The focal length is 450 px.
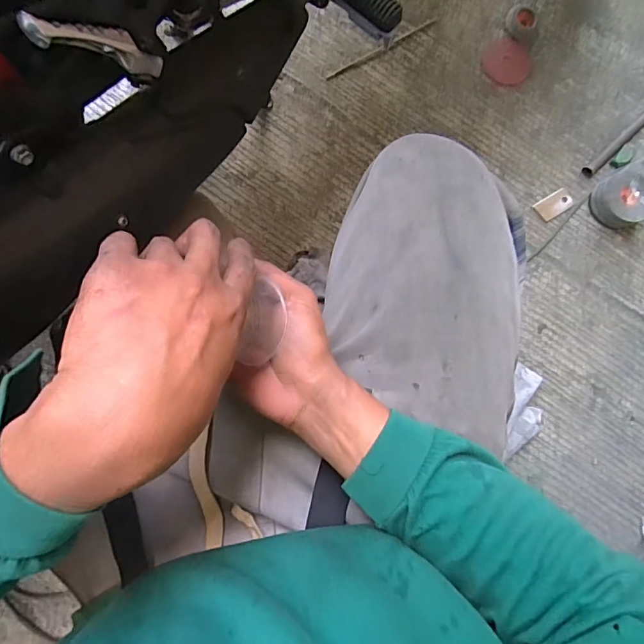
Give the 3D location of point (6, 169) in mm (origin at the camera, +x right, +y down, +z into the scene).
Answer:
(-240, -116, 345)

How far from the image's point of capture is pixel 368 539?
1.118 feet

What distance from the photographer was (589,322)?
2.752 feet

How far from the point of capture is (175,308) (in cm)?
21.9

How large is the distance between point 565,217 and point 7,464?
36.47 inches

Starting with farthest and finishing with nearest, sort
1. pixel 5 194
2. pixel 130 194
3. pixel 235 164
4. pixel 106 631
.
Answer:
pixel 235 164 → pixel 130 194 → pixel 5 194 → pixel 106 631

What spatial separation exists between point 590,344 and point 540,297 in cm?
12.7

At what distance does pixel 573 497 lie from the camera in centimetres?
81.1

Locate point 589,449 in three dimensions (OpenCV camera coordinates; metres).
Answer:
(0.486, 0.232, 0.824)

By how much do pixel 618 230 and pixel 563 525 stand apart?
2.437 feet

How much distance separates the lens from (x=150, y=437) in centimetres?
19.3

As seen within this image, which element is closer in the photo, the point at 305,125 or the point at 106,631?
the point at 106,631

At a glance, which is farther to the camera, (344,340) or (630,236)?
(630,236)

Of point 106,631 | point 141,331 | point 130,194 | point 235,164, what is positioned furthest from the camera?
point 235,164

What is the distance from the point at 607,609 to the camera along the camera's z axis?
0.27m

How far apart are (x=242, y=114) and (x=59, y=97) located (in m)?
0.22

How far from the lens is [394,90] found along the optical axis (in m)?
0.85

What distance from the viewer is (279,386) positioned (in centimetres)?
32.9

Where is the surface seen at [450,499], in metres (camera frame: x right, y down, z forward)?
(0.088, 0.121, 0.310)

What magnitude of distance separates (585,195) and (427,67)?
385 mm

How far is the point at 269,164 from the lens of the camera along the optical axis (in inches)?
32.06

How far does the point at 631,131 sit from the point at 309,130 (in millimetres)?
623

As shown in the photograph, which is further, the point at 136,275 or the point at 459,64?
the point at 459,64
